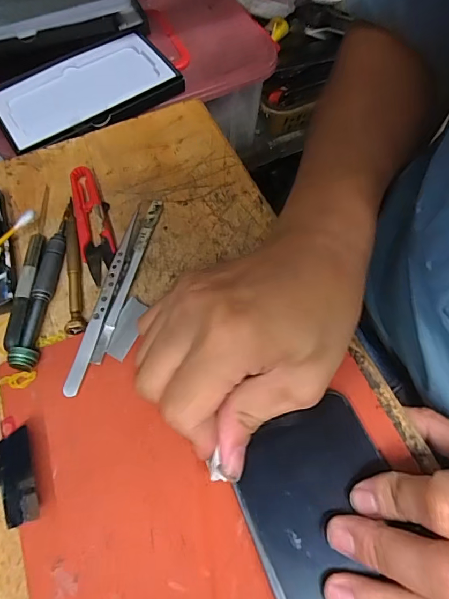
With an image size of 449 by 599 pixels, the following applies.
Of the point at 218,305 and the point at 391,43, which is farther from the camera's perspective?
the point at 391,43

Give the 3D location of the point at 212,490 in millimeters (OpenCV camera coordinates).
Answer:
(-8, 98, 233)

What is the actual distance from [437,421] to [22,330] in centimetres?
25.5

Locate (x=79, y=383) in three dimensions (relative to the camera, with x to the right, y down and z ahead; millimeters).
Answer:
(-88, 49, 249)

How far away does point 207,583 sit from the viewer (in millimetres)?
221

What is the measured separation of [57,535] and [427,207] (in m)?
0.297

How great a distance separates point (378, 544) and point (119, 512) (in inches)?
4.83

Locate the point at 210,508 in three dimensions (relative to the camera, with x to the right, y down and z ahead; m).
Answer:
(-0.009, 0.105, 0.231)

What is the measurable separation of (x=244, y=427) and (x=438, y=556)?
0.288ft

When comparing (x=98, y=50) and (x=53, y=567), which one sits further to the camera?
(x=98, y=50)

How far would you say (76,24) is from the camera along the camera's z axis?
0.366 metres

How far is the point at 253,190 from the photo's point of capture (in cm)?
31.7

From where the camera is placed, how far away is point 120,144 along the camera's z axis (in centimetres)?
33.0

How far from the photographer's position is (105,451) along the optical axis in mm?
239

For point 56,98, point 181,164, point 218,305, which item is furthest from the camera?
point 56,98

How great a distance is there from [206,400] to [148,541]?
0.294 feet

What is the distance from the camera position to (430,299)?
0.301m

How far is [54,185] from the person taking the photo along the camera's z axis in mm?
309

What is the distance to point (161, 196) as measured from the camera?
31.3 centimetres

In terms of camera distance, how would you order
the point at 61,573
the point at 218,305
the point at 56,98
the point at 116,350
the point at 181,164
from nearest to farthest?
the point at 218,305 < the point at 61,573 < the point at 116,350 < the point at 181,164 < the point at 56,98

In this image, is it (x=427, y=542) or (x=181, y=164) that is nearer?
(x=427, y=542)

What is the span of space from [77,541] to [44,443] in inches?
2.01

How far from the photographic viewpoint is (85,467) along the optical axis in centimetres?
23.5
